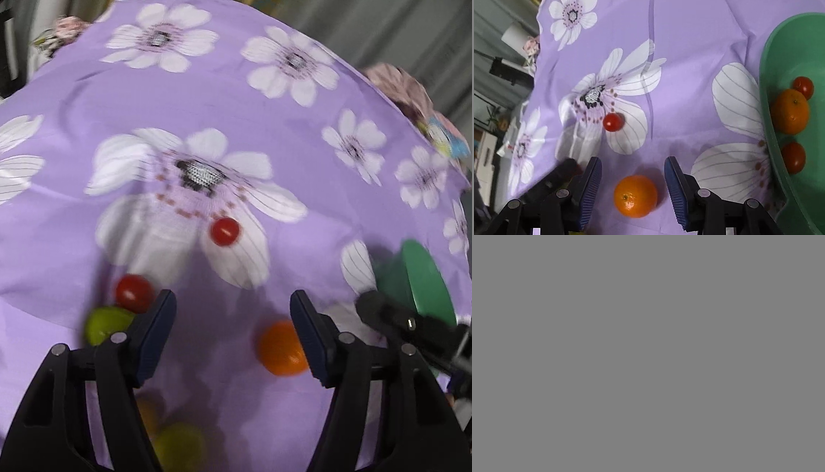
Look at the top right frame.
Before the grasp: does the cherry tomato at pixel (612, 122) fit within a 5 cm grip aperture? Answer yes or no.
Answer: yes
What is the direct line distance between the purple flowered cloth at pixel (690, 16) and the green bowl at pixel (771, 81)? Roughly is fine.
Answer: 21 cm
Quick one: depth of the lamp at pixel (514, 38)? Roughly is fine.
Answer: 85 cm
